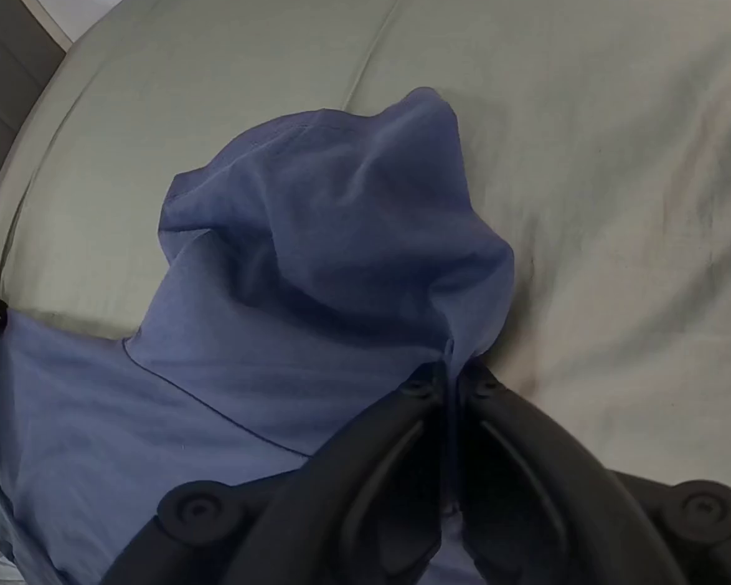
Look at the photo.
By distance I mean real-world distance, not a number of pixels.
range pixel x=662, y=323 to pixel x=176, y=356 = 20.5 cm
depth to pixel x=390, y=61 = 16.5 cm
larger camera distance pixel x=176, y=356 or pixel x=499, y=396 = pixel x=176, y=356
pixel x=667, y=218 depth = 10.0 cm
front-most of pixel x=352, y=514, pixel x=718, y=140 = pixel x=352, y=514
